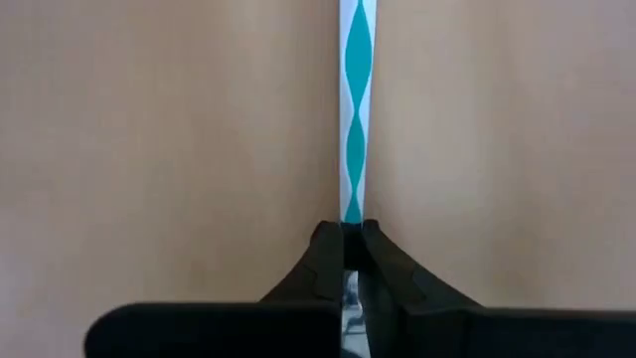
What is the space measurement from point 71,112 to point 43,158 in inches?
0.65

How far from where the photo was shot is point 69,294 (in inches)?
3.90

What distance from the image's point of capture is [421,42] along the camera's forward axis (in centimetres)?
10.0

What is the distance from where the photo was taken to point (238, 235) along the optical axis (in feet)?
0.328

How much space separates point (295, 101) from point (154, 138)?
45 mm

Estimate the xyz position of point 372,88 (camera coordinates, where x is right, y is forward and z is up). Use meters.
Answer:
(0.016, 0.100, 0.029)

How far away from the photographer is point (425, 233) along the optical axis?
101 mm

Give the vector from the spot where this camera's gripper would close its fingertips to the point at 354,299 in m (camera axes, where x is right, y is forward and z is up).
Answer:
(0.000, -0.012, -0.017)

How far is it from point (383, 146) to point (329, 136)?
0.017 meters

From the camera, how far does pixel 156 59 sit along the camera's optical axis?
0.099 metres

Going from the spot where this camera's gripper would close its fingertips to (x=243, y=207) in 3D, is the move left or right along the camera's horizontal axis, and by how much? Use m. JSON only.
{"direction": "left", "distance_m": 0.034}

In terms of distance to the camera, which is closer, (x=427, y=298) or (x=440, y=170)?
(x=427, y=298)

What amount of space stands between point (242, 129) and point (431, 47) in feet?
0.210

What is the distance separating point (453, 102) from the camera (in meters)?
0.100

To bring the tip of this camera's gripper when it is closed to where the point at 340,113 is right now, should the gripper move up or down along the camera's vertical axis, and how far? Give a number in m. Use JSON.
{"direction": "up", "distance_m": 0.039}

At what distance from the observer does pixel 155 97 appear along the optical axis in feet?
0.324

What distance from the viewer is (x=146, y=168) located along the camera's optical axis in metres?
0.099

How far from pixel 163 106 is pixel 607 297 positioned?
153 millimetres

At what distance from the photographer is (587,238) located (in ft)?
0.335

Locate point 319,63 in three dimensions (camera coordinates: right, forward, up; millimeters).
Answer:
(0, 99, 36)

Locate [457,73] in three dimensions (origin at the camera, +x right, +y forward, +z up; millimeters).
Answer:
(43, 100, 34)

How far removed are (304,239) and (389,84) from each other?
55mm

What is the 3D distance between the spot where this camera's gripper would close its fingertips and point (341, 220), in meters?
0.012

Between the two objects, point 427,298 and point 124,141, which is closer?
point 427,298

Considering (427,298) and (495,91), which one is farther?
(495,91)
